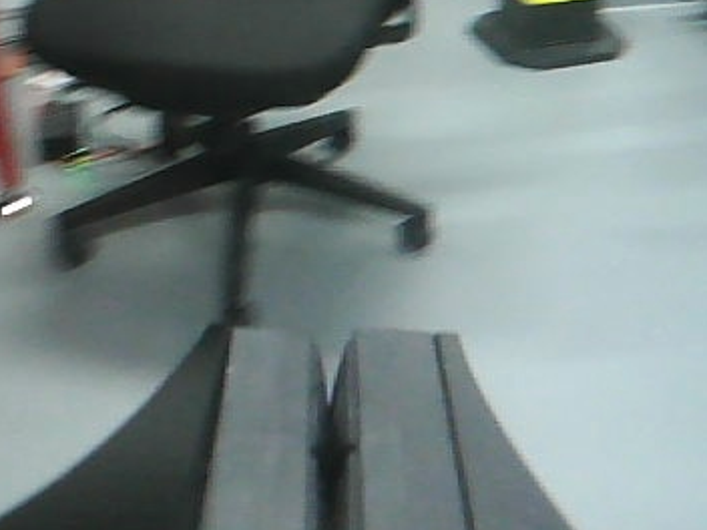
What depth would a depth sensor at the camera report for the spot at (x=121, y=23)?
=> Roughly 1.30 m.
Estimate the camera's range to the spot at (x=470, y=308).
=> It's 1.55 m away.
How much distance lies between the spot at (x=601, y=456) and the spot at (x=683, y=344), point to point?
=> Around 0.28 m, point to point.
In the actual world, the spot at (x=645, y=392) is how far from the spot at (x=121, y=23)?
=> About 0.87 m, straight-line.
From this vantage point, how far off is the spot at (x=342, y=129)?
=> 1.92 m.
So how far is the spot at (x=470, y=308) from the spot at (x=410, y=89)?
=> It comes to 0.81 m.
which is nearer, the spot at (x=410, y=89) or the spot at (x=683, y=344)
=> That would be the spot at (x=683, y=344).
